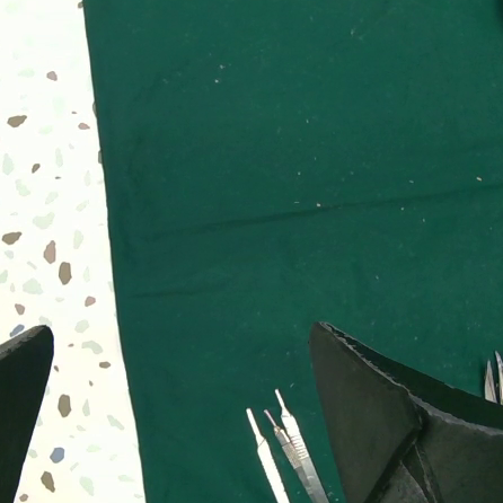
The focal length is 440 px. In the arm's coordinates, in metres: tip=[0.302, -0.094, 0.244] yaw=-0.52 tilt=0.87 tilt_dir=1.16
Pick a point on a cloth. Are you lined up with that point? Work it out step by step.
Cloth: pixel (329, 152)
Where the gripper would land if it went straight down: (226, 292)
Offset right in the picture ≈ 0.086 m
Offset up in the picture ≈ 0.117 m
Picture right, in the arm's axes = (cos(yaw), sin(yaw)) = (cos(-0.52), sin(-0.52)) = (0.868, -0.497)
Picture up, in the arm's axes = (-sin(yaw), cos(yaw)) = (0.497, 0.868)
Move = offset right × picture right + offset up × picture up = 0.086 × (0.868, -0.497) + 0.117 × (0.497, 0.868) = (0.133, 0.059) m
Goal = tip + move = (0.302, -0.094) + (0.133, 0.059) = (0.435, -0.035) m
Length of the move = √(0.133² + 0.059²) = 0.145 m
Lined up (within 0.02 m)? 0.145 ≥ 0.02, so no
